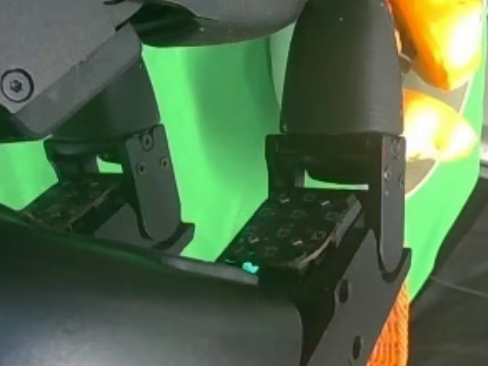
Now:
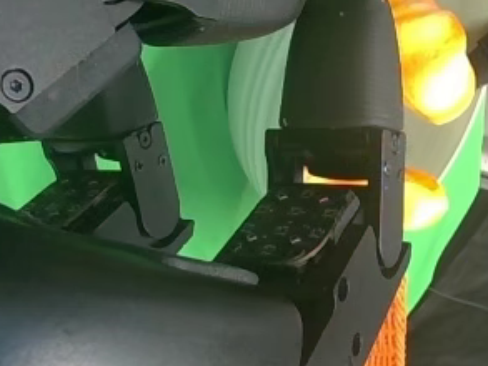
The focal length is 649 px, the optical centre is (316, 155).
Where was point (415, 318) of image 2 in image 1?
[417, 306]
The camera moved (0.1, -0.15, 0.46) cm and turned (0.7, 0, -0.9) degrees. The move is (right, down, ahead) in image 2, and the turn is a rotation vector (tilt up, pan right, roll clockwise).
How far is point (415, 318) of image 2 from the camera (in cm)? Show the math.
Same point in image 1: (417, 306)
Lens distortion: small
Corrected for the turn = (417, 306) rotated by (-0.7, 0, 0.9) degrees = (415, 316)
Disparity in y = 316 − 318 = -2 px, too small to triangulate
Depth ≈ 122.6 cm
